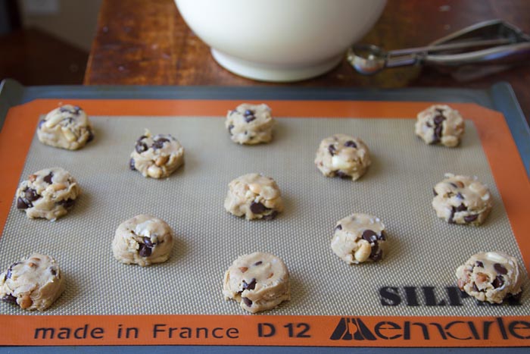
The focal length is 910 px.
Q1. Which of these is closer to the viewer: the point at <198, 172> or the cookie dough ball at <257, 282>?
A1. cookie dough ball at <257, 282>

Q2. Range to the point at <355, 156>? Report lengths in inches. Just the number.
A2. 28.4

Q3. Let me know the depth of the point at <247, 223>. Report lengths in inches. Just the number.
A3. 27.2

